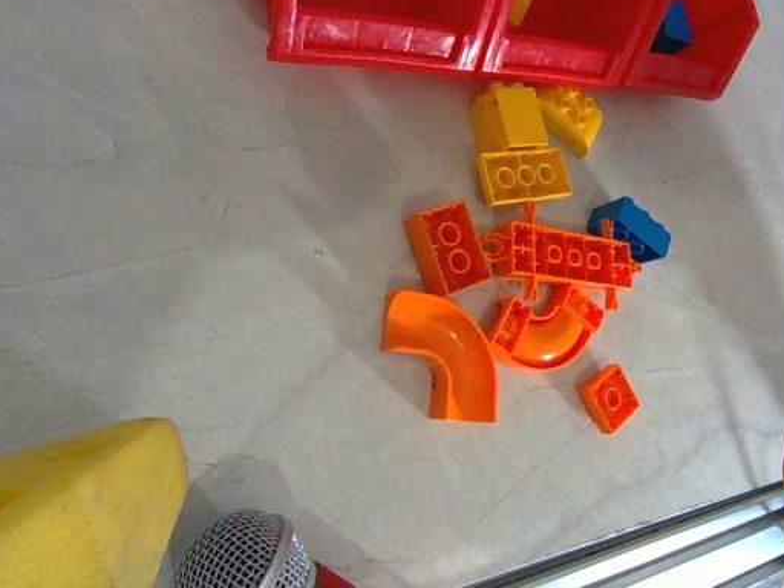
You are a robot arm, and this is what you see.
Is the gripper located left or right of the orange plate at (x=567, y=254) in the camera view? Return JSON.
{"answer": "left"}
Which way should the gripper move sideways to get away from the orange arch, left or right? Return JSON.
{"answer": "right"}
Toward which side of the image, left or right, must the blue brick at (x=631, y=228) move to be horizontally centred? Return JSON.
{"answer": "left"}
Is the orange arch down or up from the orange plate at (x=567, y=254), going by the image? Return JSON.
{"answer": "down"}
Image question: is the orange arch up or down from the blue brick at (x=631, y=228)? Return JSON.
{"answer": "down"}
